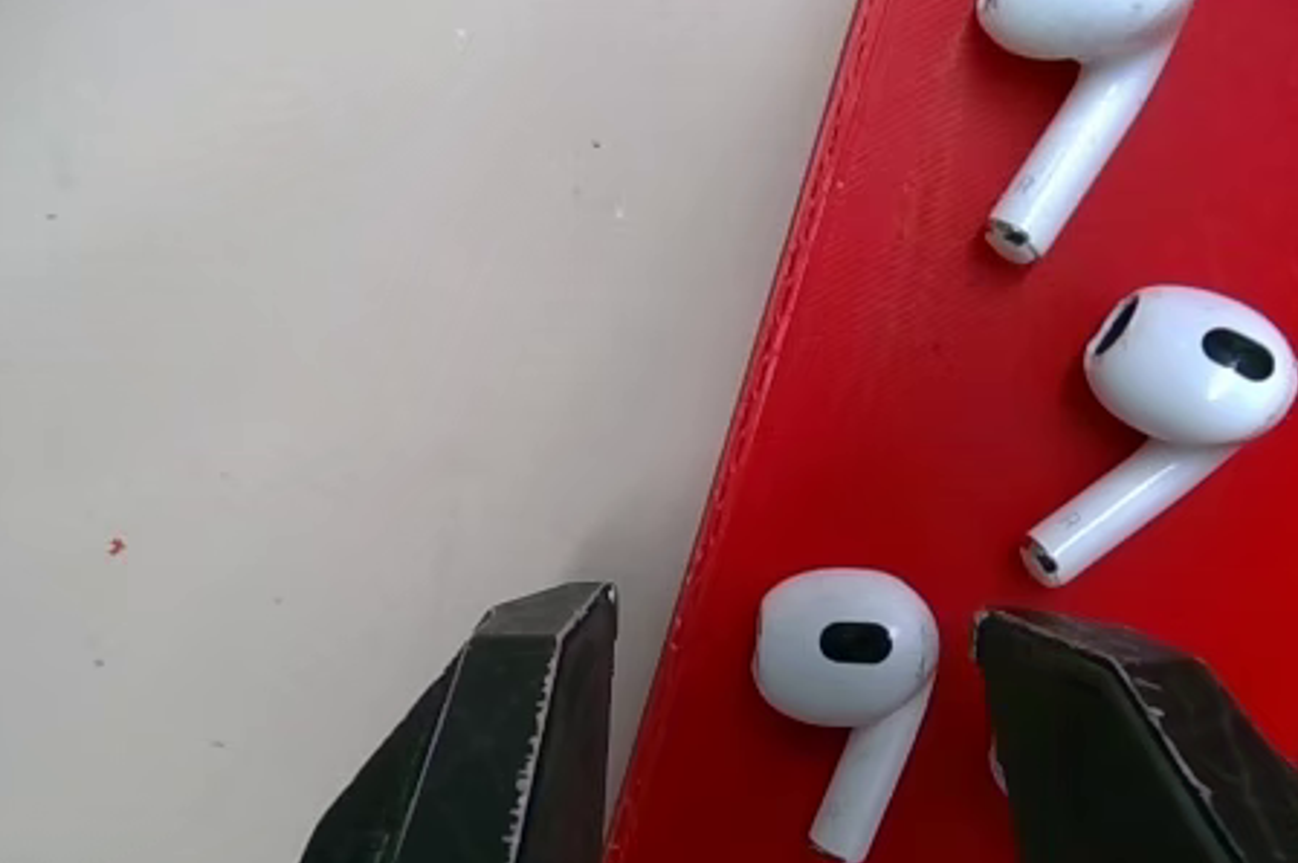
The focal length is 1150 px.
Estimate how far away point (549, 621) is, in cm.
9.6
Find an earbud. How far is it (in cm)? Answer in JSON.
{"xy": [1183, 363], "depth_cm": 9.7}
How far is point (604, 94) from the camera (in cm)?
10.1
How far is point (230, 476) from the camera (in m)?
0.10
